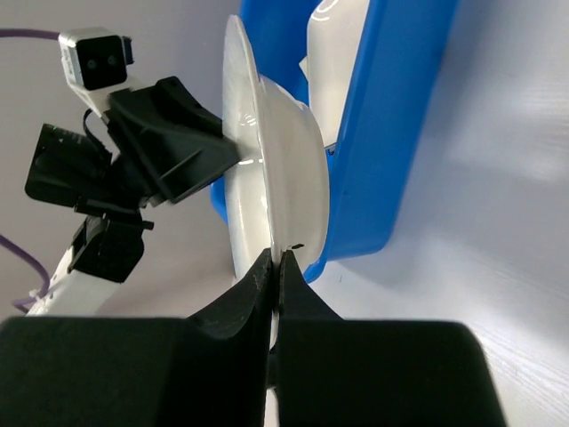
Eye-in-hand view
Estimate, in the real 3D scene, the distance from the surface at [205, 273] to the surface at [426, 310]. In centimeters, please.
57.8 centimeters
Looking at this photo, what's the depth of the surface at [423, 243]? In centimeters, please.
43.8 centimeters
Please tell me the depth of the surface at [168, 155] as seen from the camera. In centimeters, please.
28.1 centimeters
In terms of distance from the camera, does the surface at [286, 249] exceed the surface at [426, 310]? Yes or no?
no
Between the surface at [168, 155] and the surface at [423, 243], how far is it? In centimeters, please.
31.9 centimeters
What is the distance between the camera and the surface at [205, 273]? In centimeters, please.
86.3 centimeters
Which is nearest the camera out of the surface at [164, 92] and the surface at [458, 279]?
the surface at [164, 92]
